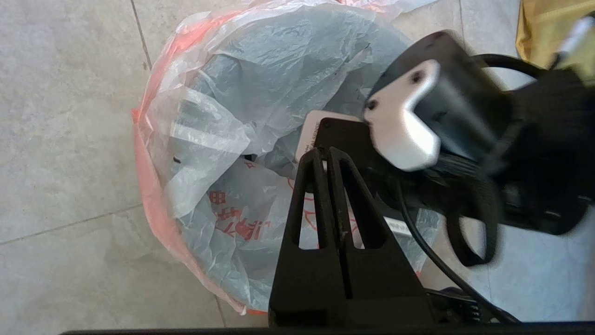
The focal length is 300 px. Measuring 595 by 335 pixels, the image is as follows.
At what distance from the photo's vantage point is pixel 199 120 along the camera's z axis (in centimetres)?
18.6

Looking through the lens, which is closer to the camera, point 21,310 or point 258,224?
point 258,224

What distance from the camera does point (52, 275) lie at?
42.0cm

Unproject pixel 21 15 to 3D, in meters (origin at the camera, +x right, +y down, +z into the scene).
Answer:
(-0.345, -0.196, 0.378)

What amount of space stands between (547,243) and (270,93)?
3.146 feet

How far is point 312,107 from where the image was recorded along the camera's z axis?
0.25m

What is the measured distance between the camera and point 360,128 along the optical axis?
17.8cm

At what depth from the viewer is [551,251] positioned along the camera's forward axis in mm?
823

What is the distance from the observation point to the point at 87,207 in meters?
0.43

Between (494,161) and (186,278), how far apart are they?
0.48 metres

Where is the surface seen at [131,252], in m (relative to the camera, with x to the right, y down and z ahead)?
(-0.249, 0.122, 0.454)

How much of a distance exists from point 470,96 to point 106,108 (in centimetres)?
45.5

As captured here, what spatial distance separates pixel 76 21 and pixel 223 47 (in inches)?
13.69

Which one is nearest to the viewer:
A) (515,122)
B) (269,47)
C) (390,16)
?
(515,122)

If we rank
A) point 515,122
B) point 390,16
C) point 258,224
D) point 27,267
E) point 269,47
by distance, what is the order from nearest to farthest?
point 515,122 → point 269,47 → point 258,224 → point 27,267 → point 390,16

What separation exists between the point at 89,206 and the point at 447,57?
478 millimetres

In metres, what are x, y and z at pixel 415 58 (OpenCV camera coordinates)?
(0.055, -0.053, 0.141)

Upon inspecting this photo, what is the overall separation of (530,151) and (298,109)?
0.16 m

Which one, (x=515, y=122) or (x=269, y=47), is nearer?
(x=515, y=122)

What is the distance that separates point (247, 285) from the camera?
23.3 cm

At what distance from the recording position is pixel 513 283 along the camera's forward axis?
0.78 m

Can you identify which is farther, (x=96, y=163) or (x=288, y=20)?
(x=96, y=163)

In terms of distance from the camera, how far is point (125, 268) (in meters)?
0.45
